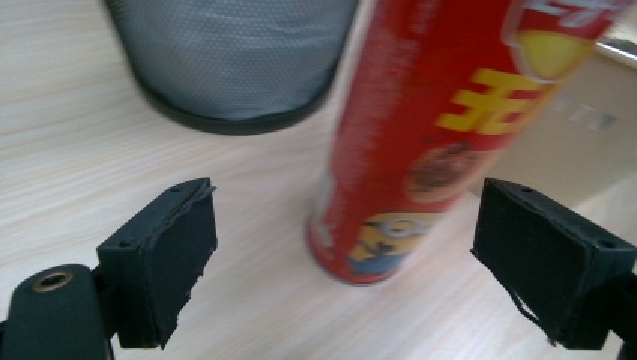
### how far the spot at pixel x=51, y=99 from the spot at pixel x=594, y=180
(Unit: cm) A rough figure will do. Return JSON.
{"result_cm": 39}

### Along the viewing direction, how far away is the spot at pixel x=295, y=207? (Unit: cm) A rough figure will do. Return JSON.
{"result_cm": 23}

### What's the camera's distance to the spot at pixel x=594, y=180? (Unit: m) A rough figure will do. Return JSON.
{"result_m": 0.21}

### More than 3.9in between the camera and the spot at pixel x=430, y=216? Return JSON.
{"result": true}

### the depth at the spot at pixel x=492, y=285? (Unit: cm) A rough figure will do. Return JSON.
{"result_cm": 22}

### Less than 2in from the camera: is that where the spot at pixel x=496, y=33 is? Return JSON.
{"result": false}

